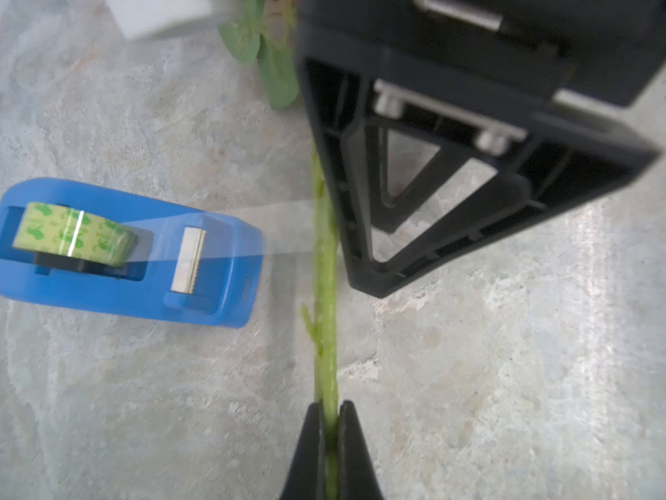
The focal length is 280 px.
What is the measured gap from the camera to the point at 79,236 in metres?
0.113

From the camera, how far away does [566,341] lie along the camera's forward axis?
12.0 centimetres

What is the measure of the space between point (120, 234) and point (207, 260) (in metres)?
0.044

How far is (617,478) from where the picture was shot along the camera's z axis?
0.108 metres

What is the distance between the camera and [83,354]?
0.526ft

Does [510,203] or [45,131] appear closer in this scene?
[510,203]

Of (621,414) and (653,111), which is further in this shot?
(653,111)

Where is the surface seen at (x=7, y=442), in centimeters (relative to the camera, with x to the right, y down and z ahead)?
(-18.9, 10.4, 15.8)

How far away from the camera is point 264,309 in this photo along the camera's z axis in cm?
14.6

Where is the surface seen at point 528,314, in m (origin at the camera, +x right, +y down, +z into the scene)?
(0.087, 0.027, 0.124)

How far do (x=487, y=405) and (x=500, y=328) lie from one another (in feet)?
0.102

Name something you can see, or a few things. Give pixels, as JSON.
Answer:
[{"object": "bouquets", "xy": [278, 73]}]

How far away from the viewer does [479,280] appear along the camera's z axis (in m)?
0.131

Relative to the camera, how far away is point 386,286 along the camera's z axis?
4.00 inches

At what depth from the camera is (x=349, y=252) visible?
0.307 feet

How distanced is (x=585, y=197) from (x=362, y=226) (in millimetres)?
49

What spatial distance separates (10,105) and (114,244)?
0.207m

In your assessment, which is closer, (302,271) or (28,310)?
(302,271)
